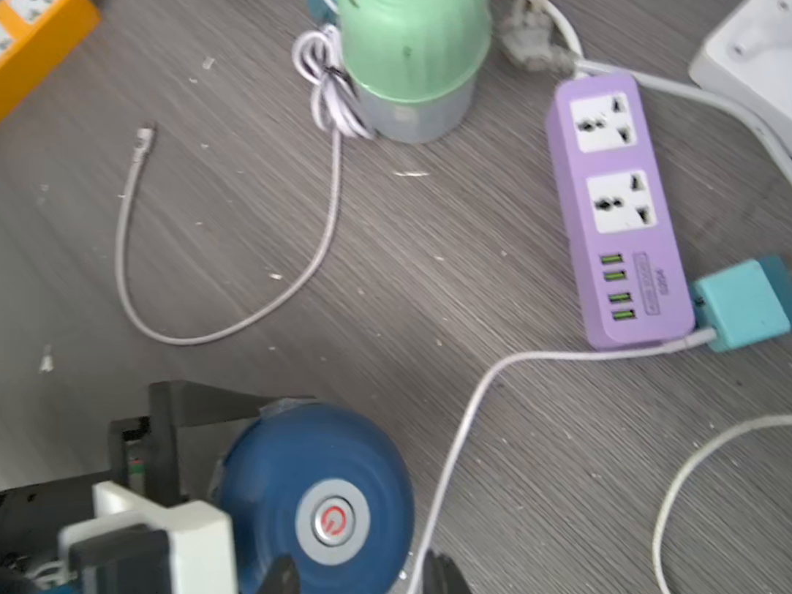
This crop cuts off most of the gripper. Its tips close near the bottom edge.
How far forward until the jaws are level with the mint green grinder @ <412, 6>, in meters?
0.219

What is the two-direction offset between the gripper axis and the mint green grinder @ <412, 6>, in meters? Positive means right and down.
0.019, -0.100

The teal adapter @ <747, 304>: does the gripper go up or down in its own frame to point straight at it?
down

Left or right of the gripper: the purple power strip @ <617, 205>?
right

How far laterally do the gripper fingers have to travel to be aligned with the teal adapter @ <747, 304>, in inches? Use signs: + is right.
8.2

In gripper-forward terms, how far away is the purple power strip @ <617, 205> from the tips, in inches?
8.8

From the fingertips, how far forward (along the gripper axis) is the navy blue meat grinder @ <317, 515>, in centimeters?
9.0

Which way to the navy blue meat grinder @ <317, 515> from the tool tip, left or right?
left

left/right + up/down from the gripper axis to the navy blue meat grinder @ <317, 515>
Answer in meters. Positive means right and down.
-0.024, 0.087

